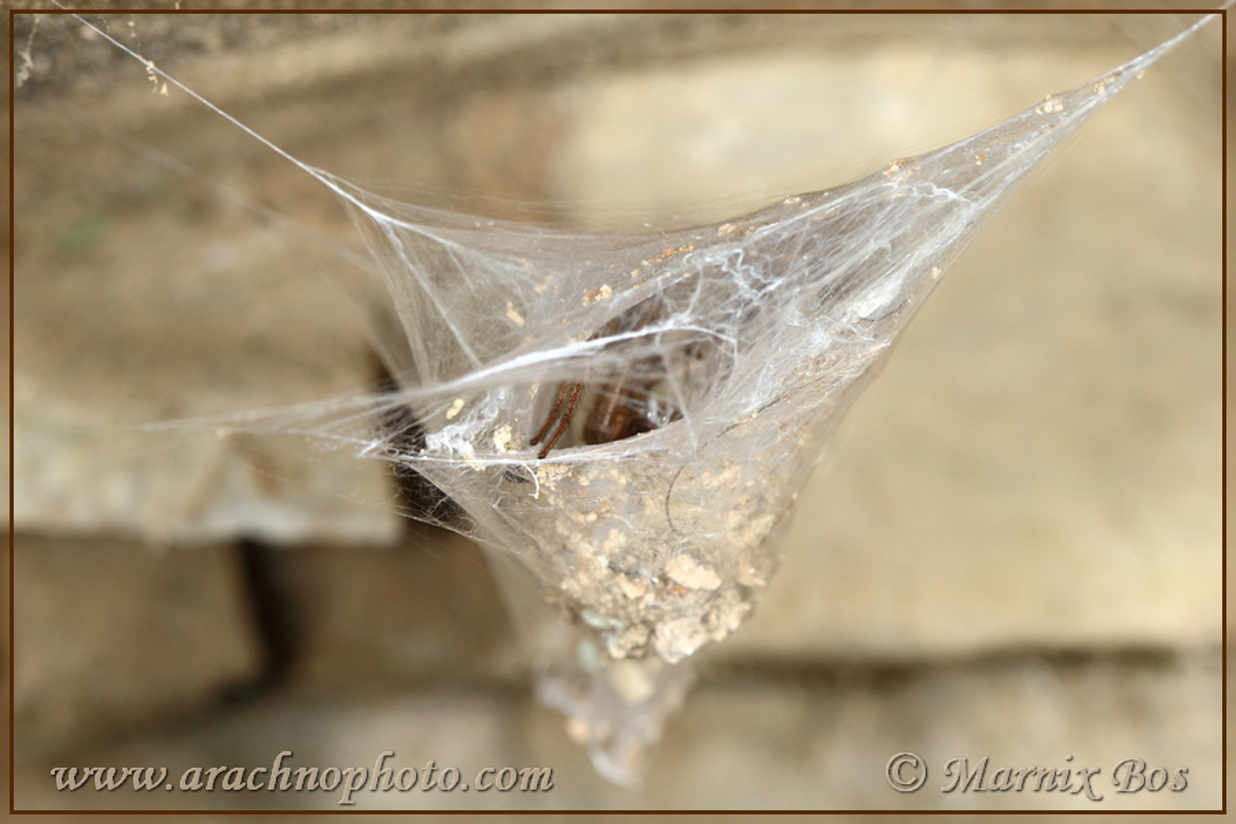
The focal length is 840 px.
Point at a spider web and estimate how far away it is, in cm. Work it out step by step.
Position in the image: (648, 397)
Edge pixels: (442, 521), (1192, 26)
Size in the image = √((1192 - 442)² + (521 - 26)²) = 899 px
Actual size ≈ 6.5 cm
Distance from the camera = focal length × actual size / size in the image = 840 × 6.5 / 899 = 6.1 cm
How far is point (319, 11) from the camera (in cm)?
9.0
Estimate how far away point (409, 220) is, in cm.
6.8
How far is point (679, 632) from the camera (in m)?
0.065
